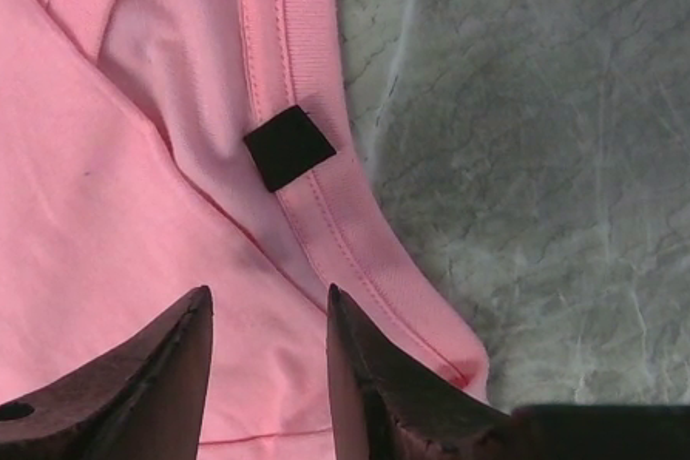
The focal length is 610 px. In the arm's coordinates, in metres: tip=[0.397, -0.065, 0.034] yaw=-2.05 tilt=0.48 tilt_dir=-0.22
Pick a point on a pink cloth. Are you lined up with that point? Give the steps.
Pink cloth: pixel (37, 53)
Going straight down, the gripper lands at: (278, 272)
Error right in the image ≈ -0.059 m
Error up in the image ≈ 0.057 m
Image right, in the arm's axes = (cos(yaw), sin(yaw)) = (cos(-2.05), sin(-2.05)) = (-0.461, -0.887)
Image up, in the arm's axes = (-sin(yaw), cos(yaw)) = (0.887, -0.461)
Move = error right × image right + error up × image up = -0.059 × (-0.461, -0.887) + 0.057 × (0.887, -0.461) = (0.078, 0.026) m
Target = tip + move = (0.397, -0.065) + (0.078, 0.026) = (0.475, -0.039) m
Distance to move = √(0.078² + 0.026²) = 0.082 m
Lined up (within 0.02 m)? 0.082 ≥ 0.02, so no
